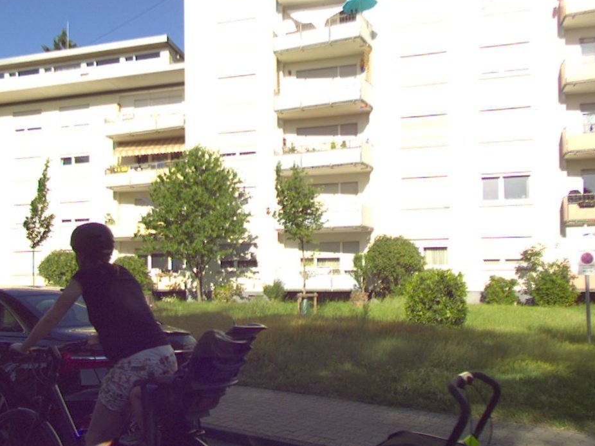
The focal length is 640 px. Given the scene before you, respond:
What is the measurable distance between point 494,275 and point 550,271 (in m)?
2.86

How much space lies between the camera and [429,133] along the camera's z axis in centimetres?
3055

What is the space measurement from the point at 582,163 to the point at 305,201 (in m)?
15.0

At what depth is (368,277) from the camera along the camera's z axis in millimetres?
27035

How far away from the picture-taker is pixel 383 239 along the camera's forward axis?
30431mm

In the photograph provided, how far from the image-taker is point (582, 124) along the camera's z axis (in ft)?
97.3

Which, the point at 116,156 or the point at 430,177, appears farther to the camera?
the point at 116,156

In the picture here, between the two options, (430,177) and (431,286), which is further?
(430,177)

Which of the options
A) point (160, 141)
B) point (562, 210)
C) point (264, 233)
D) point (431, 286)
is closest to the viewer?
point (431, 286)

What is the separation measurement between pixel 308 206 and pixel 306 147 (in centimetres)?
1301

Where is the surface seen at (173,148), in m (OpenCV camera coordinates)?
(-6.90, -4.04, 35.35)

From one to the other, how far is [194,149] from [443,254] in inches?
519

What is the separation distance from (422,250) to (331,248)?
4185 mm

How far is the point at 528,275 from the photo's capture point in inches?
1146

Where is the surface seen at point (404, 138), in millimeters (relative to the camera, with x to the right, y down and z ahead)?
(4772, -3774, 30696)

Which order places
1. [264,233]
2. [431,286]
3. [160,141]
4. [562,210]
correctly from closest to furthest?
[431,286]
[562,210]
[264,233]
[160,141]

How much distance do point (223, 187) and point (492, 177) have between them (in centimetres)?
1199

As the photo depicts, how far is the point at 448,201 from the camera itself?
3003 cm

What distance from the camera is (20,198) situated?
3695 centimetres

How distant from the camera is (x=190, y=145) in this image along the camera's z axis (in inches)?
1295

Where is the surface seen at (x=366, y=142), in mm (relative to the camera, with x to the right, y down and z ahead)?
(3143, -3684, 31368)

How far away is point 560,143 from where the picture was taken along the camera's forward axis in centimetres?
2922

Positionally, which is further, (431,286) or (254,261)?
(254,261)
